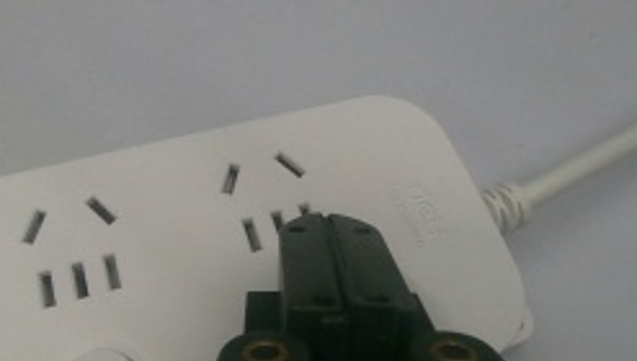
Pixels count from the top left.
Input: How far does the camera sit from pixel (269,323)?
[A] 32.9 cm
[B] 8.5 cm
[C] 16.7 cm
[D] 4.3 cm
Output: [B] 8.5 cm
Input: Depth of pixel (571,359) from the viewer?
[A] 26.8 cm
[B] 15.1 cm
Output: [B] 15.1 cm
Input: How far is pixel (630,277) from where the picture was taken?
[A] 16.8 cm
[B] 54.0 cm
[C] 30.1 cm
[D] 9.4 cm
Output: [A] 16.8 cm
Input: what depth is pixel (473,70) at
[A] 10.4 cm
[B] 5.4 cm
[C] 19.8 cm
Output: [C] 19.8 cm
